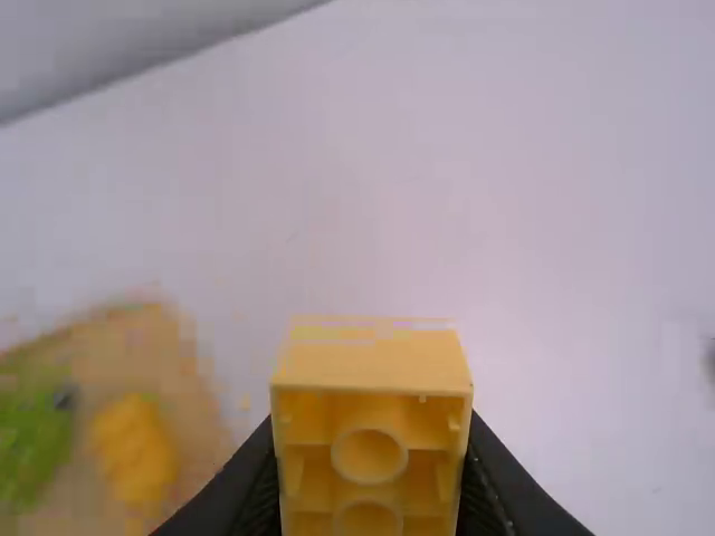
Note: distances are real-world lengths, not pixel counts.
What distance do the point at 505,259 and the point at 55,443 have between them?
1.020ft

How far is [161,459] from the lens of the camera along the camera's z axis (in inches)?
9.97

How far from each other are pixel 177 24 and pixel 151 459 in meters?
0.33

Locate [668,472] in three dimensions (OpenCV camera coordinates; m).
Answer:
(0.193, 0.129, 0.277)

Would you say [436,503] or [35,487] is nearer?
[436,503]

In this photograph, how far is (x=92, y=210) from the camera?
1.040 feet

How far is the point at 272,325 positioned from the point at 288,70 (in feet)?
0.68

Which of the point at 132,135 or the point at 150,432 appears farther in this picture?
the point at 132,135

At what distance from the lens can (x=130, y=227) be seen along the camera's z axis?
31.4 centimetres

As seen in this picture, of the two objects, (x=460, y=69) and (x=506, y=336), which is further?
(x=460, y=69)

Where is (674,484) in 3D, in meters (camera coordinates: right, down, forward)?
(0.195, 0.135, 0.275)

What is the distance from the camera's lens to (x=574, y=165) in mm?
331

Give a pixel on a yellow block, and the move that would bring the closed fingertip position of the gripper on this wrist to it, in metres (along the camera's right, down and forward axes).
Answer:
(372, 373), offset (0.000, -0.018, -0.025)

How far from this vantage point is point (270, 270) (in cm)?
30.7

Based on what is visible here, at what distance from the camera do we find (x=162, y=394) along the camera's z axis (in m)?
0.28

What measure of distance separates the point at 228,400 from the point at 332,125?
0.702ft

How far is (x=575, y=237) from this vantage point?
316 mm

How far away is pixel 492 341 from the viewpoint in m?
0.30
